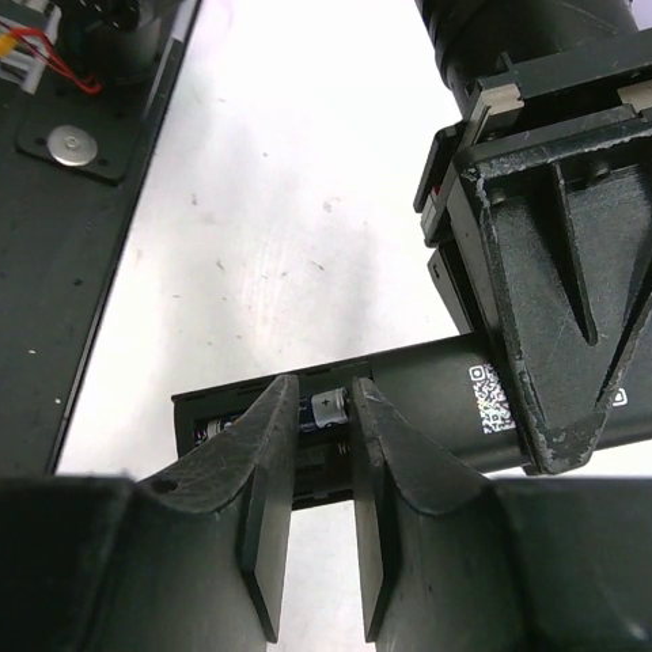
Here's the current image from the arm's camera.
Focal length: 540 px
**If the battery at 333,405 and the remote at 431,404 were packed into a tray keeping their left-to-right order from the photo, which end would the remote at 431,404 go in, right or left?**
right

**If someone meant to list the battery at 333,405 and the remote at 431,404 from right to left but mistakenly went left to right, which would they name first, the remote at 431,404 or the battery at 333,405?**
the battery

